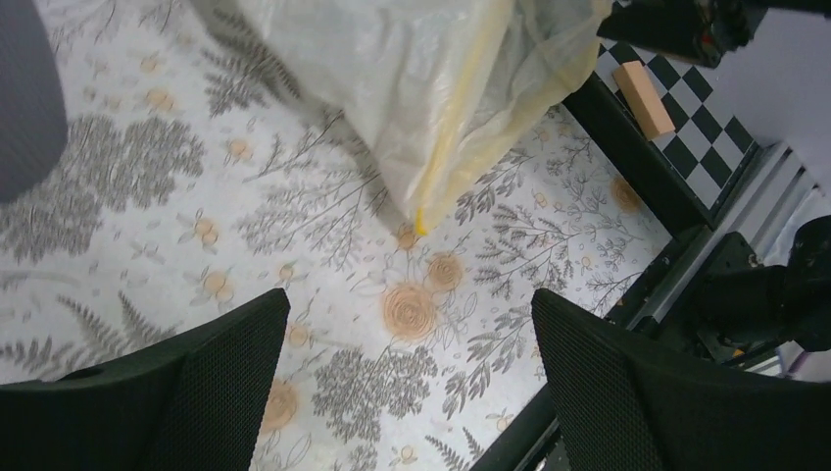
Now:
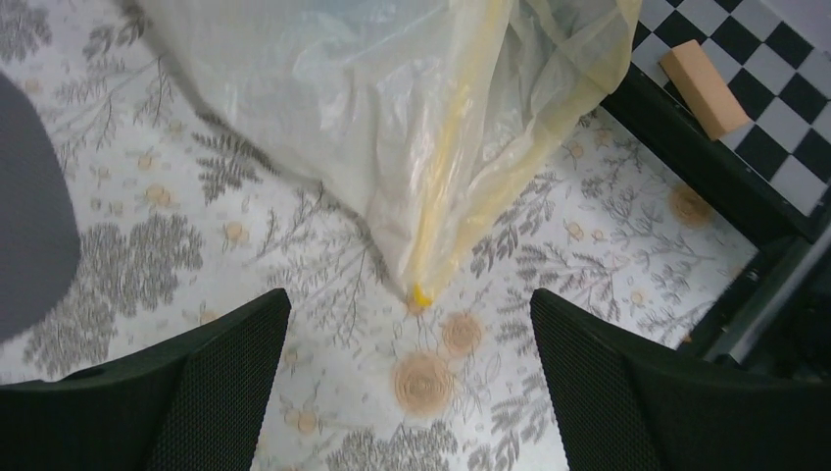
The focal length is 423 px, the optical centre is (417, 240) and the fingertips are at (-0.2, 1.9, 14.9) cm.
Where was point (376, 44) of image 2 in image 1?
out of view
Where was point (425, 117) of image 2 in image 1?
[449, 61]
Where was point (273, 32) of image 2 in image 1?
out of view
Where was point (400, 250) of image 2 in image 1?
[410, 175]
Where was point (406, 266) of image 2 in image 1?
[414, 191]
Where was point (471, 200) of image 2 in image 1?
[461, 156]
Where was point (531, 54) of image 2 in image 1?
[517, 46]
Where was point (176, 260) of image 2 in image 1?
[175, 164]
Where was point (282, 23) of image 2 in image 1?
out of view
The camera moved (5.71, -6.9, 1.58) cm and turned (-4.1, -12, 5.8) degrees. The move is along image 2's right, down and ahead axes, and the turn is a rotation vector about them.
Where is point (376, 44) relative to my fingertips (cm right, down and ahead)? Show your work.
Match in image 1: out of view, so can't triangulate
Estimated depth ~ 23.9 cm
Right of the camera = (x - centre x) * depth / focal length = (376 - 417) * 23.9 / 423 = -2.3 cm
Down from the camera = (y - centre y) * depth / focal length = (44 - 240) * 23.9 / 423 = -11.1 cm
From the fingertips = (right, down, depth) - fingertips = (-2.3, -11.1, 23.9) - (-0.2, 1.9, 14.9) = (-2.1, -13.0, 9.0) cm
Between the fingers? no
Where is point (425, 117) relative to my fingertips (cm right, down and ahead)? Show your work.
Match in image 1: (449, 61)
Lens distortion: small
With the camera's turn undone = (449, 61) rotated by (4.1, 12, -5.8) degrees = (522, 10)
Parallax in y = 10 - 117 = -107 px
Pixels from centre = 10 - 240 = -230 px
Depth = (focal length * move down - pixels from centre * move ahead) / parallax = (423 * (-6.9) - (-230) * 1.58) / (-107) = (-2918.7 - (-363.4)) / (-107) = -2555.3 / (-107) = 23.9 cm
Right of the camera = (x - centre x) * depth / focal length = (425 - 417) * 23.9 / 423 = 0.5 cm
Down from the camera = (y - centre y) * depth / focal length = (117 - 240) * 23.9 / 423 = -6.9 cm
From the fingertips = (right, down, depth) - fingertips = (0.5, -6.9, 23.9) - (-0.2, 1.9, 14.9) = (0.7, -8.8, 9.0) cm
Between the fingers? no
